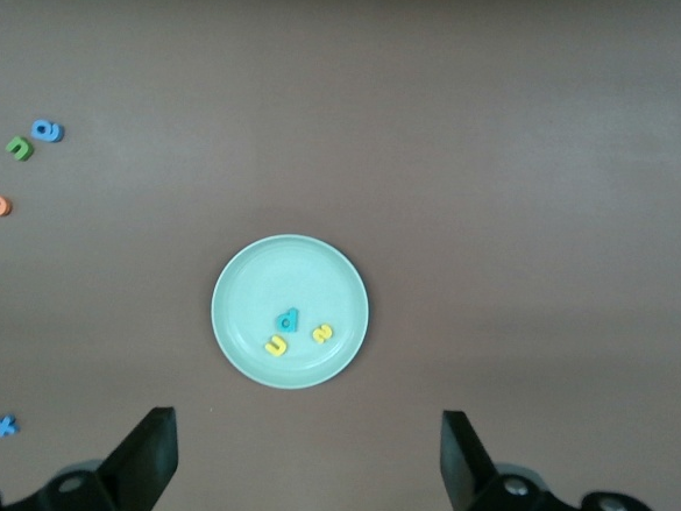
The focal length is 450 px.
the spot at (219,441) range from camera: 0.613m
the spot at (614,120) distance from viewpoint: 0.568m
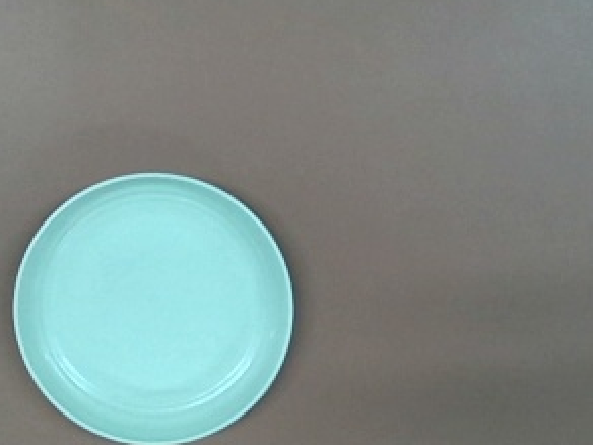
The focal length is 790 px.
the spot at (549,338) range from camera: 0.610m
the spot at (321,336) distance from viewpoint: 0.589m
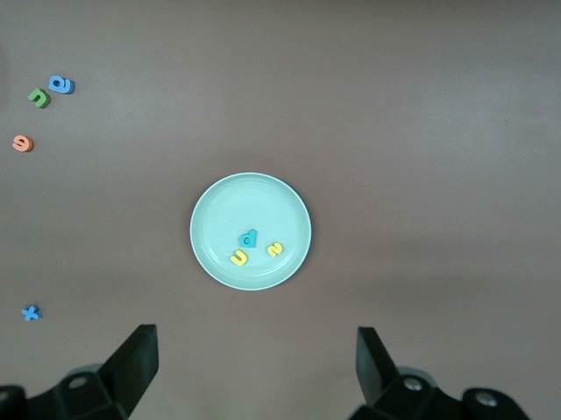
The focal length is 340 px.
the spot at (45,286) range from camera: 0.596m
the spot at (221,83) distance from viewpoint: 0.542m
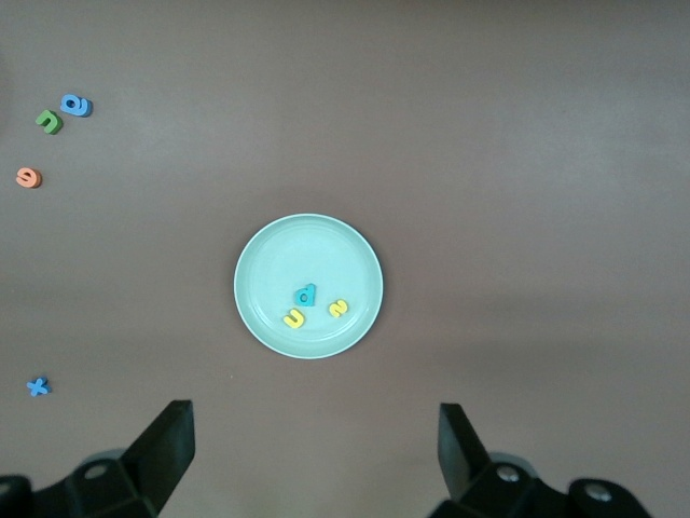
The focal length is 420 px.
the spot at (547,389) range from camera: 0.604m
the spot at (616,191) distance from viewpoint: 0.562m
